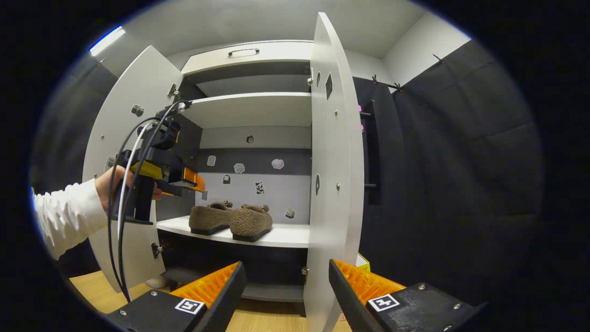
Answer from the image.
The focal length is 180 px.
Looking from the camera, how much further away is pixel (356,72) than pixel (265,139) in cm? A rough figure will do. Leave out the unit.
83
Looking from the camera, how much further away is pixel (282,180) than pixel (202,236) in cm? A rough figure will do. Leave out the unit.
34
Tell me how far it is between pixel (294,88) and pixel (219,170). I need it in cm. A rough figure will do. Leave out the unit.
52
